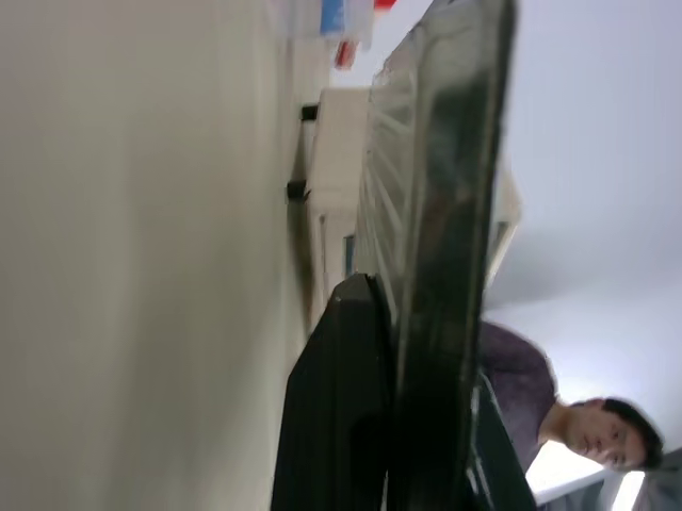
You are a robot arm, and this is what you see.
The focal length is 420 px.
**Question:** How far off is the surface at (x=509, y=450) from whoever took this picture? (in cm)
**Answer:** About 6.4 centimeters from the camera.

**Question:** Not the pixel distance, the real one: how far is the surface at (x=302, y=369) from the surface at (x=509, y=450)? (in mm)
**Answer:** The distance is about 34 millimeters.

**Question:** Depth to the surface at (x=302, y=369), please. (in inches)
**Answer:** Looks like 2.6 inches.

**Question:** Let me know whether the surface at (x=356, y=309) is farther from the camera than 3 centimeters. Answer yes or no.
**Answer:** Yes.

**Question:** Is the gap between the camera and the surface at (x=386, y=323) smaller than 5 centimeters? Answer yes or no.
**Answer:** No.

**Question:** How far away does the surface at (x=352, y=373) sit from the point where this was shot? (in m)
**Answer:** 0.061 meters from the camera.

